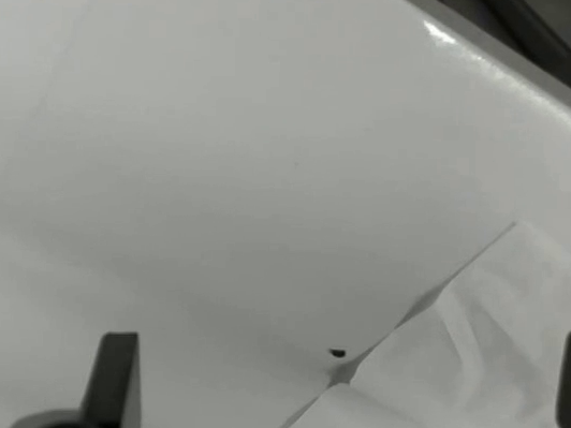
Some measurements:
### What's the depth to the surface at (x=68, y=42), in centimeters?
Estimated at 31.2 cm.

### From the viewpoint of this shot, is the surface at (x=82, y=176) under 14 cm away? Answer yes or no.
No

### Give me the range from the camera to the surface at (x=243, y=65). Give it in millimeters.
Looks like 323 mm.

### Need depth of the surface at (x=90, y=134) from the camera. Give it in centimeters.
Somewhere near 33.4 cm.

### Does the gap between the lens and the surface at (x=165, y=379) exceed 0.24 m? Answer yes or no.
Yes

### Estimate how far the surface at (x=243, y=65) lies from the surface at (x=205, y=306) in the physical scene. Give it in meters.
I'd say 0.126 m.

